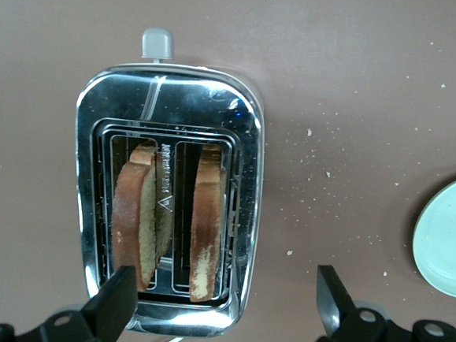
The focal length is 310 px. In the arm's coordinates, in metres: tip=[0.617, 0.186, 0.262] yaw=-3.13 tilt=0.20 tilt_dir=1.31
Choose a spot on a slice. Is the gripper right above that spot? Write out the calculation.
Slice: pixel (210, 178)
Going straight down, the gripper lands at: (240, 203)
Error right in the image: about -0.021 m
Error up in the image: about 0.026 m
Image right, in the arm's axes = (cos(yaw), sin(yaw)) = (cos(-3.13), sin(-3.13)) = (-1.000, -0.012)
Image up, in the arm's axes = (-sin(yaw), cos(yaw)) = (0.012, -1.000)
Move = error right * image right + error up * image up = -0.021 * (-1.000, -0.012) + 0.026 * (0.012, -1.000) = (0.021, -0.026) m
New position = tip + move = (0.617, 0.186) + (0.021, -0.026) = (0.638, 0.160) m
Distance to move = sqrt(0.021^2 + (-0.026)^2) = 0.033 m
Lined up (within 0.02 m)? 0.033 >= 0.02, so no
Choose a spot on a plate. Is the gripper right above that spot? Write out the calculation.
Plate: pixel (455, 229)
Going straight down, the gripper lands at: (240, 203)
Error right in the image: about 0.296 m
Error up in the image: about -0.123 m
Image right, in the arm's axes = (cos(yaw), sin(yaw)) = (cos(-3.13), sin(-3.13)) = (-1.000, -0.012)
Image up, in the arm's axes = (-sin(yaw), cos(yaw)) = (0.012, -1.000)
Move = error right * image right + error up * image up = 0.296 * (-1.000, -0.012) + (-0.123) * (0.012, -1.000) = (-0.297, 0.119) m
New position = tip + move = (0.617, 0.186) + (-0.297, 0.119) = (0.320, 0.305) m
Distance to move = sqrt((-0.297)^2 + 0.119^2) = 0.320 m
Lined up (within 0.02 m)? 0.320 >= 0.02, so no
